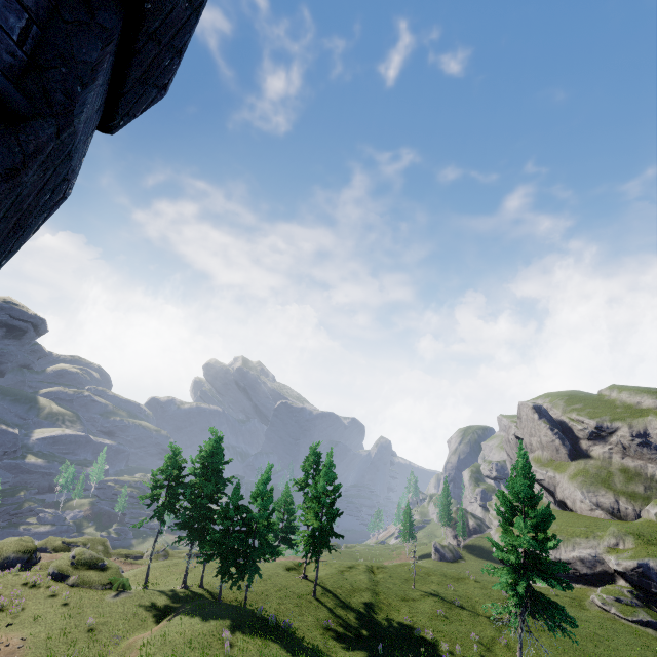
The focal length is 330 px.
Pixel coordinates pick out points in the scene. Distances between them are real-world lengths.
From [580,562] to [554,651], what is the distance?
20.3 meters

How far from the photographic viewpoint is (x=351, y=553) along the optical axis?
77125mm

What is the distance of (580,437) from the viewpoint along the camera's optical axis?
64.8 meters

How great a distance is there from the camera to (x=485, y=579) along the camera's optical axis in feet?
131

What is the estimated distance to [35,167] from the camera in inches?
55.6

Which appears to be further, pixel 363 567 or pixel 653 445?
pixel 653 445

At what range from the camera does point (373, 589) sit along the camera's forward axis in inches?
1353

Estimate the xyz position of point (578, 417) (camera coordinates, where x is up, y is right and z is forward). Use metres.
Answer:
(-18.03, 50.75, 66.69)

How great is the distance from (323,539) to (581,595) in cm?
3448

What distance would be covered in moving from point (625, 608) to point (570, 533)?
11142mm

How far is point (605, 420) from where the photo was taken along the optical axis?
6241cm

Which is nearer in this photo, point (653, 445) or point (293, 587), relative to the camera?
point (293, 587)

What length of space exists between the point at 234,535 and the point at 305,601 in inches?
428

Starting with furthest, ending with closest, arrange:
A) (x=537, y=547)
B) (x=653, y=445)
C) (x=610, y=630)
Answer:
(x=653, y=445) → (x=610, y=630) → (x=537, y=547)

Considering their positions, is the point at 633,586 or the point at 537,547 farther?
the point at 633,586

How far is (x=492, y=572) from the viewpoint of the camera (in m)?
23.2

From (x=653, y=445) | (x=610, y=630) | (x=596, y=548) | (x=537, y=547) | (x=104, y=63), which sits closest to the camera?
(x=104, y=63)

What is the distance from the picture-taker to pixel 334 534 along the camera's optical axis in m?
32.1

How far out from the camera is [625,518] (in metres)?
51.2

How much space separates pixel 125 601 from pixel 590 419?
254 ft

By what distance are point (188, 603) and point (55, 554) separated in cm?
4103

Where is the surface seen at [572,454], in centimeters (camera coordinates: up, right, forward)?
(-2428, 4708, 6344)

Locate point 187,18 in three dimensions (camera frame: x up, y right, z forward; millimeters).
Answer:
(1986, -906, 2107)
